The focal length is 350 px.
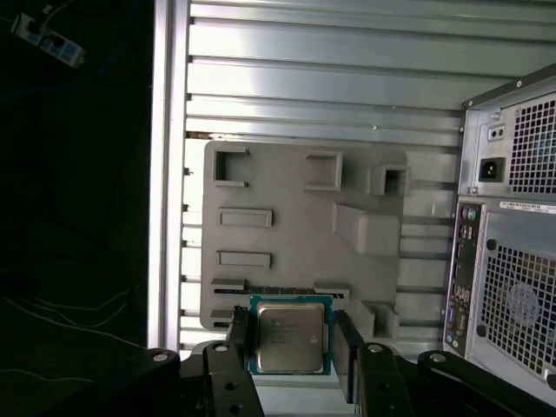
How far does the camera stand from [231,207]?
14.62 inches

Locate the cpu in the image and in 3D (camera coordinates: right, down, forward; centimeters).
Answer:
[288, 337], at (0.6, 5.5, 15.4)

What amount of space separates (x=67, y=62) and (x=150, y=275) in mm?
1118

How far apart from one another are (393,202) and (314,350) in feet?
0.846

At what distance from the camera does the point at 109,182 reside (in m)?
1.203

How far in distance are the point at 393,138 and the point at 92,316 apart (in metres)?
1.277

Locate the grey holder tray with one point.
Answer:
(287,235)

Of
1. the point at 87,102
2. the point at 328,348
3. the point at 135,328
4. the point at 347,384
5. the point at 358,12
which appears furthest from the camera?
the point at 135,328

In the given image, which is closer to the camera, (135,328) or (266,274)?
(266,274)

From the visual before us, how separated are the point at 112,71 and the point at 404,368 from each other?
1326 millimetres

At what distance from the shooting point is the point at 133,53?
116.0 centimetres

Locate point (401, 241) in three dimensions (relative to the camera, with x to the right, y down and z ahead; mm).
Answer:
(141, 30, 384)

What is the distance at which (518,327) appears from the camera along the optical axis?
0.898ft

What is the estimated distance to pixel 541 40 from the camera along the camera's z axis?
36.4cm

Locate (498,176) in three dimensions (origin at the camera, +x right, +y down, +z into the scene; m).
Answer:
(0.211, -0.036, 0.324)

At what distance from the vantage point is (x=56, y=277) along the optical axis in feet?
4.069

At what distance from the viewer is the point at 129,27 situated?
3.778ft

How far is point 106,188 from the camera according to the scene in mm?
1205
